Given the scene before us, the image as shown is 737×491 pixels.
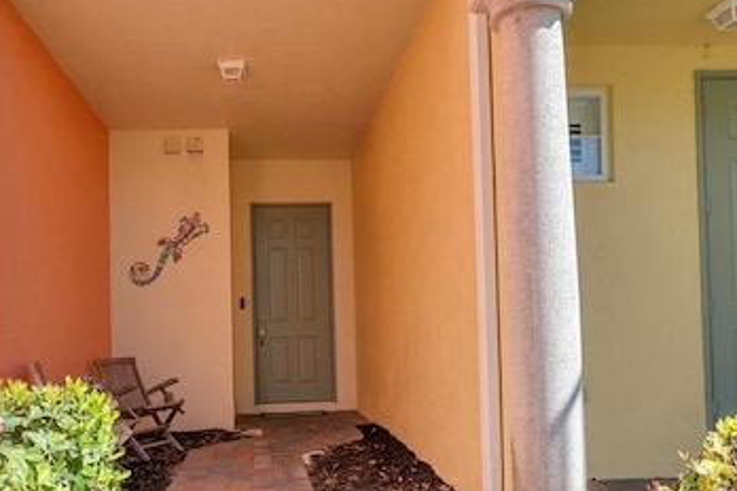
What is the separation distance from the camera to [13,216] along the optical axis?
3934 mm

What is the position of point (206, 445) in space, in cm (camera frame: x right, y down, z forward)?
(-137, 169, 549)

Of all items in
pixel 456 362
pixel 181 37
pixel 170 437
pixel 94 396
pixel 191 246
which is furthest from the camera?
pixel 191 246

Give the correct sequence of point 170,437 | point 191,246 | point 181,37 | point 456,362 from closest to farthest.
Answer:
point 456,362 < point 181,37 < point 170,437 < point 191,246

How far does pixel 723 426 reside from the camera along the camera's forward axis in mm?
1800

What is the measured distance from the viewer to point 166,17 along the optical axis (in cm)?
425

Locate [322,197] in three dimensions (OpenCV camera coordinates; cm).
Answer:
(-54, -52, 781)

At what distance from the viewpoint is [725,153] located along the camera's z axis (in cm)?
451

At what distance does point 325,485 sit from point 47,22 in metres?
3.40

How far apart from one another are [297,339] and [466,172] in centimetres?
449

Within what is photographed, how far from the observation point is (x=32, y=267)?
4238 mm

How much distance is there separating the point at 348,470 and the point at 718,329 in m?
2.46

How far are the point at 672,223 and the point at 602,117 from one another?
76 cm

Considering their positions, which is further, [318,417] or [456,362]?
[318,417]

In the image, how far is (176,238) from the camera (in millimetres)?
6344

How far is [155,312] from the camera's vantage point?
6.29 meters

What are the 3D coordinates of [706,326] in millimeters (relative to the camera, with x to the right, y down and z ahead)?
(1994, 508, 4323)

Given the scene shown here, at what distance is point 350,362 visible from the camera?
7644 millimetres

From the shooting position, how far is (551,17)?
2960 millimetres

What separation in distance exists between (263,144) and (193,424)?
116 inches

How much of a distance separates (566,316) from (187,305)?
4.31 metres

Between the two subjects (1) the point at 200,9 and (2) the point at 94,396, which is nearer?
(2) the point at 94,396

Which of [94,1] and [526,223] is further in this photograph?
[94,1]
